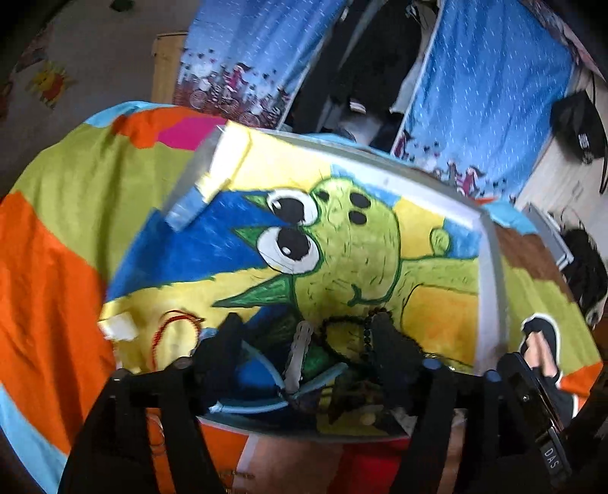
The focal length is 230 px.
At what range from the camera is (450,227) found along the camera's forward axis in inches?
9.78

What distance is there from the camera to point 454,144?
2.364 ft

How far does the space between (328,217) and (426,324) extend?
143mm

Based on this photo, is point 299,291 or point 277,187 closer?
point 299,291

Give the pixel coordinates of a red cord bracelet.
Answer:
(171, 330)

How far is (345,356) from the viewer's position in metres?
0.173

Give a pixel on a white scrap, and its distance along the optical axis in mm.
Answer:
[119, 326], 113 mm

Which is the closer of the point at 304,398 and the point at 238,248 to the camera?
the point at 304,398

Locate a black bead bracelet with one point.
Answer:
[353, 334]

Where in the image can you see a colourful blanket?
[57, 247]

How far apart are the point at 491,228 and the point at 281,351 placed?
0.291 m

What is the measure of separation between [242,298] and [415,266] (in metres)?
0.169

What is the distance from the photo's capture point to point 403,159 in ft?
2.647

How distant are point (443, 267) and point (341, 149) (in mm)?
171

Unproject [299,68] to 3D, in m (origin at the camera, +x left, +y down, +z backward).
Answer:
(0.022, -0.696, -0.658)

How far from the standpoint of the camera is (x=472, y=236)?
248mm

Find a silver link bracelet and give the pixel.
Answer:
(298, 353)

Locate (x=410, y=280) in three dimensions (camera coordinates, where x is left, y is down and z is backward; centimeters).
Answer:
(-10.4, 2.4, -21.2)

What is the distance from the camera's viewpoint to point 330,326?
0.597 ft

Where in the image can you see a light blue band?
[262,409]

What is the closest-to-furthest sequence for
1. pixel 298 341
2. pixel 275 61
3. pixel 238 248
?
pixel 298 341 → pixel 238 248 → pixel 275 61

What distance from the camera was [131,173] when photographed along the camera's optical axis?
24.0 cm

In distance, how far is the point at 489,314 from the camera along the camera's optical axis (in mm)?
204
